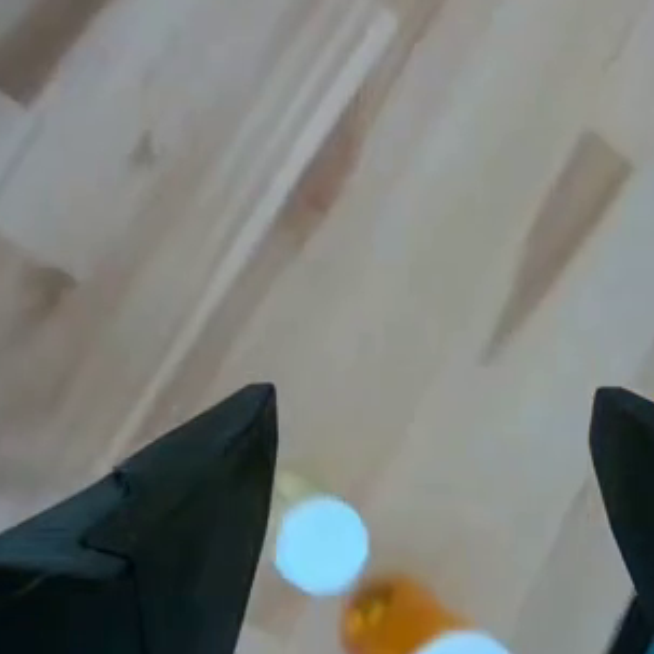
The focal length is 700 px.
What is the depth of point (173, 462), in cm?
7.6
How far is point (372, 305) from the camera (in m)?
0.291
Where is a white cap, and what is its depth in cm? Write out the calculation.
Location: (324, 540)
Edge pixels: (321, 495), (321, 594)
Size in pixels = 594 - 495 = 99 px
Real size ≈ 3.0 cm
Depth = focal length · real size / size in pixels = 700 · 3.0 / 99 = 21.2 cm
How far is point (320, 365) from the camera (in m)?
0.283
